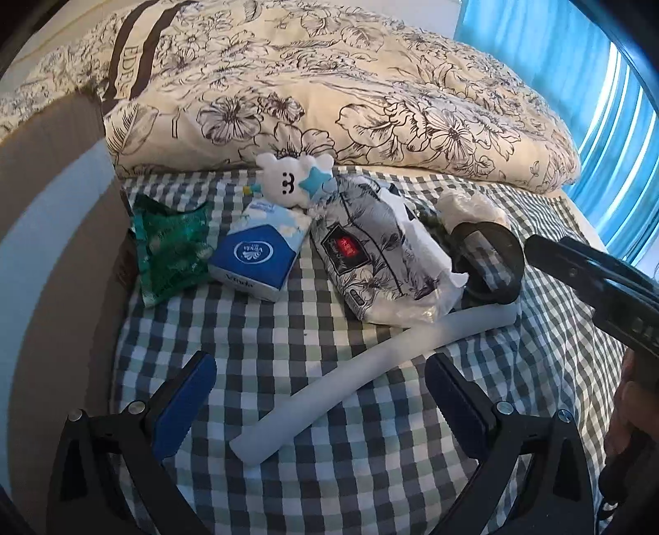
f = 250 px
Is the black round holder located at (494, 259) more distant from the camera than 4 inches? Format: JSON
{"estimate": true}
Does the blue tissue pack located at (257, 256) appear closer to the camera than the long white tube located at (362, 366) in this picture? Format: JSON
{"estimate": false}
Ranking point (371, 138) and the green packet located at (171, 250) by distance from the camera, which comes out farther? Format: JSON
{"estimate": "point (371, 138)"}
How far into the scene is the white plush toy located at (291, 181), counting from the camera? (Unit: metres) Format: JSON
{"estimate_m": 0.189}
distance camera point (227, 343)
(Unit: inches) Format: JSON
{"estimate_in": 5.5}
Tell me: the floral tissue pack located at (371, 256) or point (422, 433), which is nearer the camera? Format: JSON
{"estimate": "point (422, 433)"}
